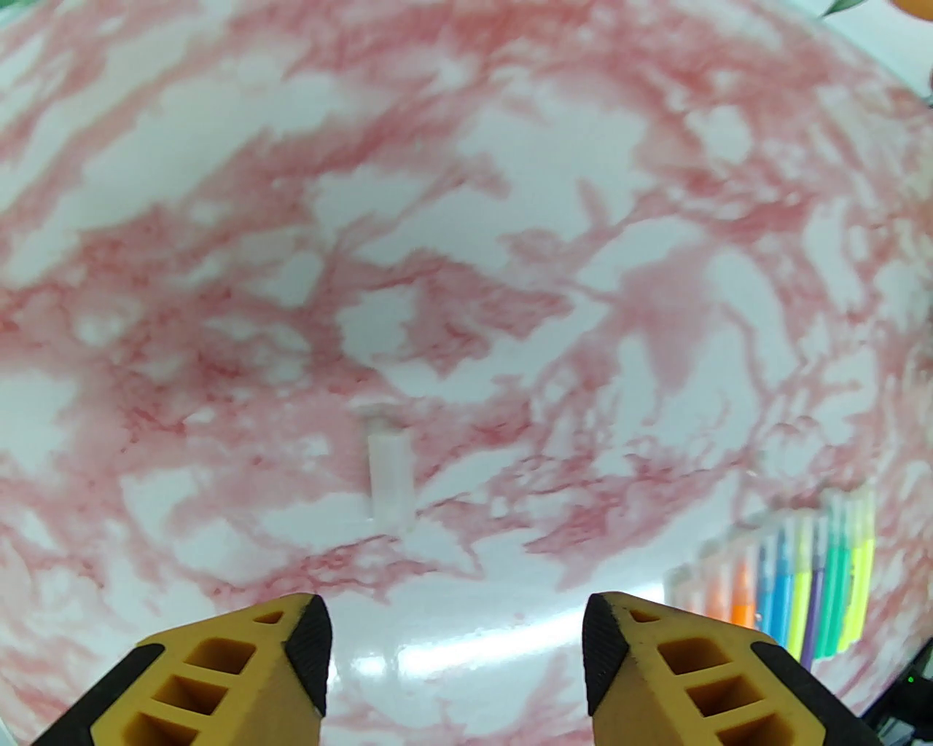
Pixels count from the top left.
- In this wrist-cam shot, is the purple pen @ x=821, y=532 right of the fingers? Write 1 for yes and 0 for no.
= 1
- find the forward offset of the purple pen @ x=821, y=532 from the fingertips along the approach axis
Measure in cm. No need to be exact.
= 8
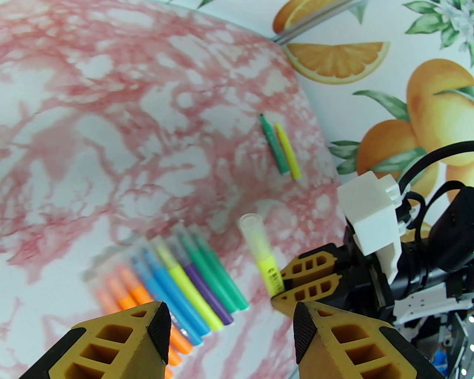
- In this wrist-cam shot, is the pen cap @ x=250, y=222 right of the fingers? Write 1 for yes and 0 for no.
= 1
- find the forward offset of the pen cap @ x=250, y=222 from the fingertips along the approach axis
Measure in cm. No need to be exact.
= 8
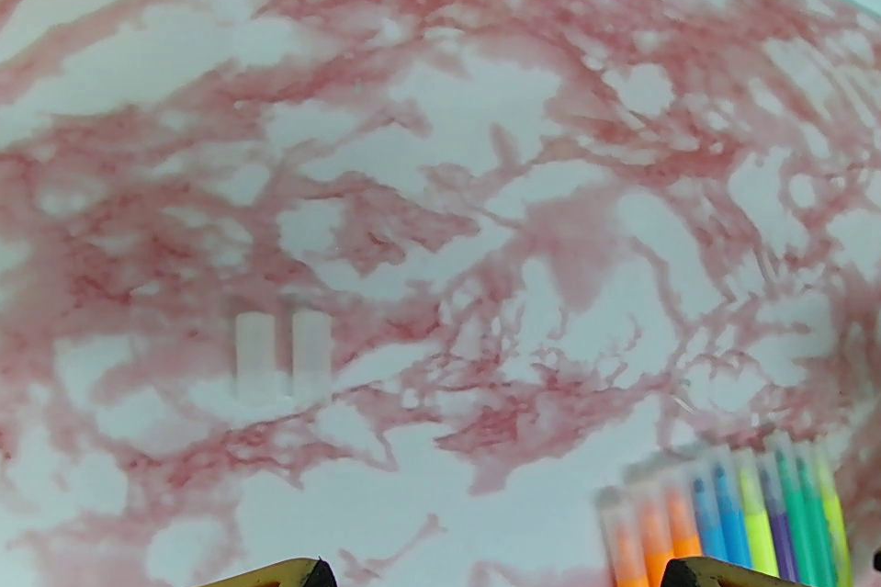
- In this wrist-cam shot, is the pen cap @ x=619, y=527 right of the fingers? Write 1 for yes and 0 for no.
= 1
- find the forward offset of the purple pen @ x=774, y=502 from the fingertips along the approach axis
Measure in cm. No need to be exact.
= 14
